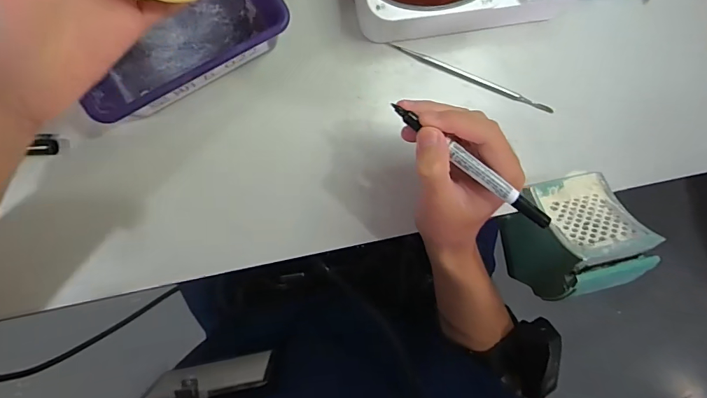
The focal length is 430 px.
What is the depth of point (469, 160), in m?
0.29
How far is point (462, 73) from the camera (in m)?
0.40
